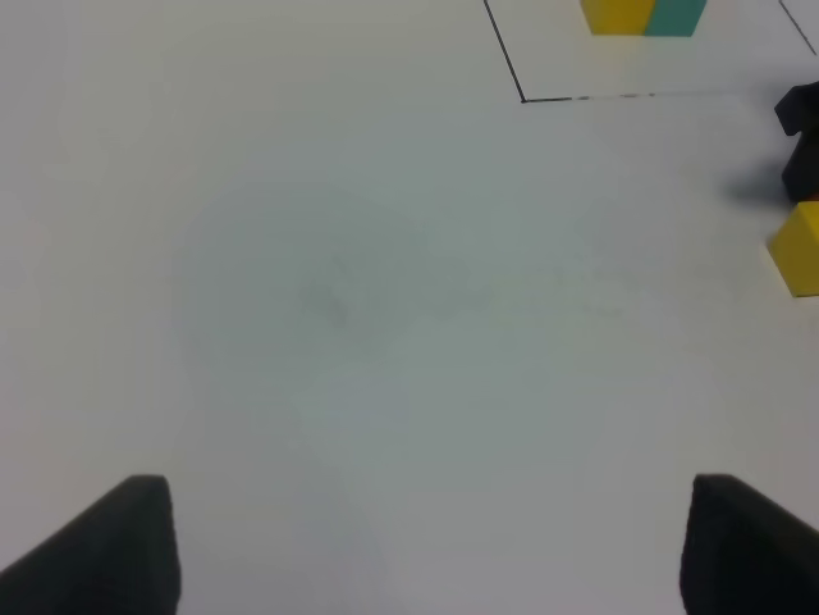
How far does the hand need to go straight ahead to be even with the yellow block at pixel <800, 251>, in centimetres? 30.7 centimetres
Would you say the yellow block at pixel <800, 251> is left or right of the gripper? right
